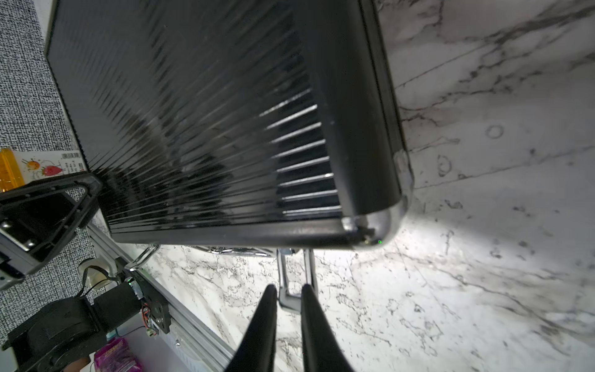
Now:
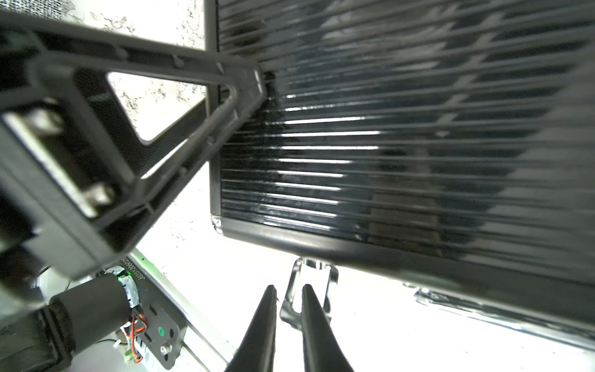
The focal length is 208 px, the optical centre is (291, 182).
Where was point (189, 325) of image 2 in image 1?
[169, 304]
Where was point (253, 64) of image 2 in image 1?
[85, 173]
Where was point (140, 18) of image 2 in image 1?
hidden
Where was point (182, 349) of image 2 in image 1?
[171, 319]
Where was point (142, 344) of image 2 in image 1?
[150, 326]
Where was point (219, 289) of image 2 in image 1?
[168, 279]
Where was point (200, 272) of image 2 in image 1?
[159, 272]
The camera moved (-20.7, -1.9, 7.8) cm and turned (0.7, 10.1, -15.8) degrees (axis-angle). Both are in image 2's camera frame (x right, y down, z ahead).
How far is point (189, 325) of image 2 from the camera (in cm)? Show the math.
Same point in image 1: (169, 304)
Lens distortion: small, but non-square pixels can throw off triangulation
Depth by eye: about 23.0 cm
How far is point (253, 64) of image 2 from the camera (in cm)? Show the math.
Same point in image 1: (85, 173)
Lens distortion: small, but non-square pixels can throw off triangulation
Depth by eye: about 8.8 cm
